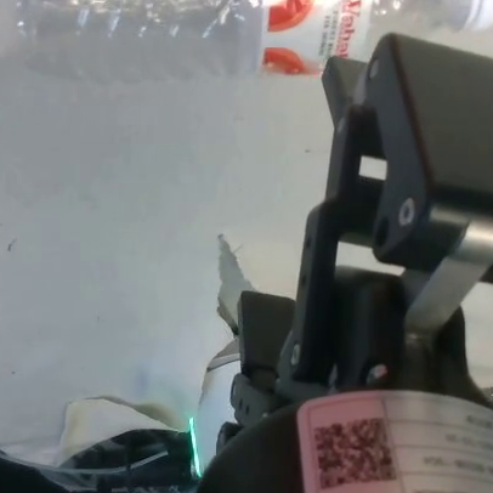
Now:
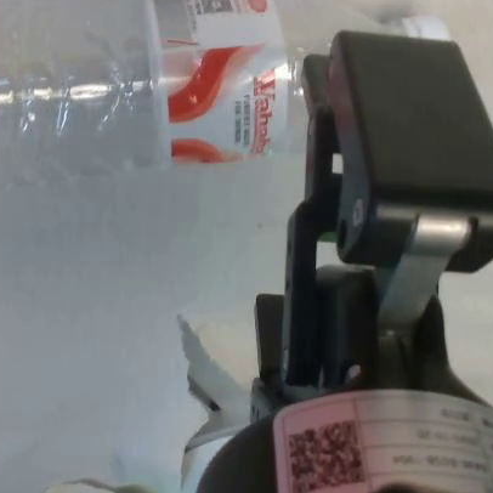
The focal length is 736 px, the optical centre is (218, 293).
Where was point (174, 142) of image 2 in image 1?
[267, 51]
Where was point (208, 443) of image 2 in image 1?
[229, 364]
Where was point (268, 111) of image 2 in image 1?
[352, 27]
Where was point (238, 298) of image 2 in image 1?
[280, 220]
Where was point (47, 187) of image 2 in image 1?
[127, 97]
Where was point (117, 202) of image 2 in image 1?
[186, 116]
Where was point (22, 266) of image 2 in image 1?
[90, 173]
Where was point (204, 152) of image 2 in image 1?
[290, 62]
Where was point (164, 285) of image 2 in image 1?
[213, 203]
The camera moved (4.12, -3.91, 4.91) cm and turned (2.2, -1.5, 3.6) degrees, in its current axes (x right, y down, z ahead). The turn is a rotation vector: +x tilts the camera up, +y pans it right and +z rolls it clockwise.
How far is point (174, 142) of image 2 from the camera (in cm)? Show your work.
In image 1: (267, 51)
Lens distortion: small
Without the rotation = (267, 51) rotated by (-2.2, 1.5, -3.6) degrees = (271, 78)
Parallax in x = 271 − 174 = 97 px
Pixels from centre = 271 − 218 = 53 px
Depth = (focal length × move right − pixels from centre × move ahead) / parallax = (736 × 4.12 − 53 × 4.91) / 97 = (3032.32 − 260.23) / 97 = 2772.09 / 97 = 28.6 cm
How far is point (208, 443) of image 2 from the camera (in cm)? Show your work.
In image 1: (229, 364)
Lens distortion: small
Without the rotation = (229, 364) rotated by (-2.2, 1.5, -3.6) degrees = (254, 391)
Parallax in y = 391 − 443 = -52 px
Pixels from centre = 391 − 293 = 98 px
Depth = (focal length × move down − pixels from centre × move ahead) / parallax = (736 × (-3.91) − 98 × 4.91) / (-52) = (-2877.76 − 481.18) / (-52) = -3358.94 / (-52) = 64.6 cm
